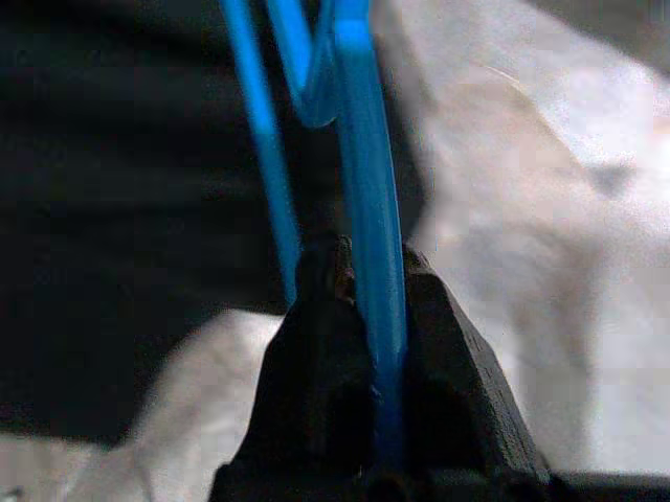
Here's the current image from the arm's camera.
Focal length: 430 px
Need the closer of point (555, 275) and point (484, 27) to the camera. Point (555, 275)
Of point (373, 318) and point (654, 217), which lies nearer to the camera? Point (373, 318)
Is the separation between point (553, 310) and the camera under 28 centimetres? Yes or no? No
what depth is point (426, 129) at
Measure in cm. Roughly 72.0 centimetres
Point (462, 215) — depth, in cm? Roughly 67.1 centimetres
What is the distance between point (373, 318) and point (462, 215), measured point to point, in cm? Roughly 63.8 centimetres
